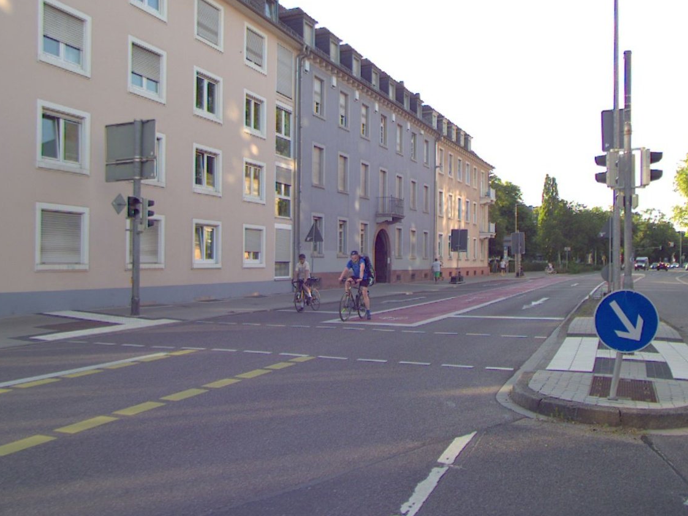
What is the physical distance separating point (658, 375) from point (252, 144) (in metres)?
20.6

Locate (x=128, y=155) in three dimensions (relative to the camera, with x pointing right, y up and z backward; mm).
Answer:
(-5947, 2707, -16574)

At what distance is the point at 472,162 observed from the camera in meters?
60.1

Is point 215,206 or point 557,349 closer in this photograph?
point 557,349

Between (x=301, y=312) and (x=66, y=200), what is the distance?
7.22m

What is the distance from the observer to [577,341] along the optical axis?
33.9ft

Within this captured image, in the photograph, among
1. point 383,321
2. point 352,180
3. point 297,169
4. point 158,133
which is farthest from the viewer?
point 352,180

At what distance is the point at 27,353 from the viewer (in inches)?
369

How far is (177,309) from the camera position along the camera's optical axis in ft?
53.8

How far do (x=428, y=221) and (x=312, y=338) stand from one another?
1480 inches

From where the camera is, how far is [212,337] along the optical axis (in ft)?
36.4

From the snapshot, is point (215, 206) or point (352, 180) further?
point (352, 180)

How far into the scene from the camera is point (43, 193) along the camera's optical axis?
16.0 meters

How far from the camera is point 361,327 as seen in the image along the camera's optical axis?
41.0 ft

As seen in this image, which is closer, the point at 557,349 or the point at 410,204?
the point at 557,349

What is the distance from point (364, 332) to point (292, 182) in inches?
688

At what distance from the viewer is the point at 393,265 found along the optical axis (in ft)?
133

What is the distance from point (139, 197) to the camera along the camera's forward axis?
646 inches

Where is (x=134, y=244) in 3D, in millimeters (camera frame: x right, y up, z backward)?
(-5621, 355, -16173)

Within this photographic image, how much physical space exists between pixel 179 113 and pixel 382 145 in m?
19.5

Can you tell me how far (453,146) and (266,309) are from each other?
4027cm

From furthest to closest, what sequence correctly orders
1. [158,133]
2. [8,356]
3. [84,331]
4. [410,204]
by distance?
[410,204] > [158,133] > [84,331] > [8,356]

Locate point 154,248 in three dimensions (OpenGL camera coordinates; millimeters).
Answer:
(-6300, 299, -19994)
